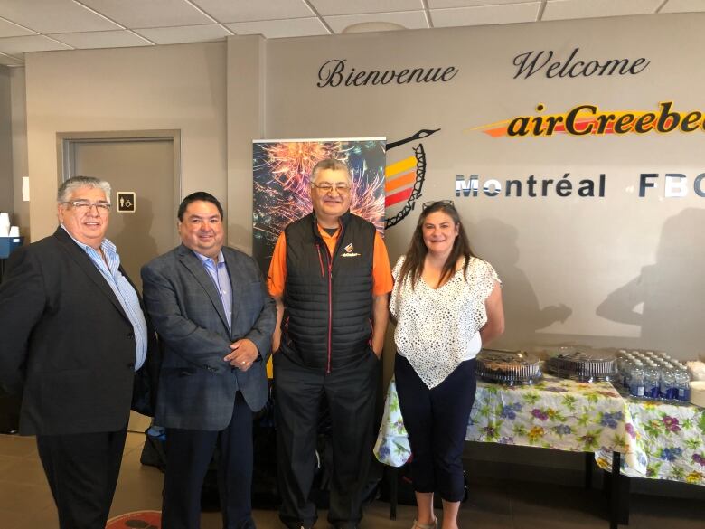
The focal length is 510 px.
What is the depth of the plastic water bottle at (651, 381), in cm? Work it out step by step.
Endpoints: (652, 360), (651, 398)
Physical span: about 18.5 cm
Apparent span = sqrt((652 - 651)^2 + (398 - 360)^2) = 38 px
Distance from the camera = focal length * physical span / apparent span = 510 * 18.5 / 38 = 248.3 cm
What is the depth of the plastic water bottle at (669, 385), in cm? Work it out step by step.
Endpoints: (667, 367), (669, 400)
Physical span: about 15.8 cm
Apparent span = sqrt((669 - 667)^2 + (400 - 367)^2) = 33 px
Distance from the camera = focal length * physical span / apparent span = 510 * 15.8 / 33 = 244.2 cm
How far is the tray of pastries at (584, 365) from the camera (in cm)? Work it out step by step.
Endpoints: (544, 363), (616, 366)
Physical span: about 36.9 cm
Apparent span = sqrt((616 - 544)^2 + (366 - 363)^2) = 72 px
Distance from the camera = focal length * physical span / apparent span = 510 * 36.9 / 72 = 261.4 cm
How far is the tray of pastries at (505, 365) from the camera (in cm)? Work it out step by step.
Endpoints: (476, 366), (542, 370)
Physical span: about 32.8 cm
Apparent span = sqrt((542 - 476)^2 + (370 - 366)^2) = 66 px
Distance from the camera = focal length * physical span / apparent span = 510 * 32.8 / 66 = 253.5 cm
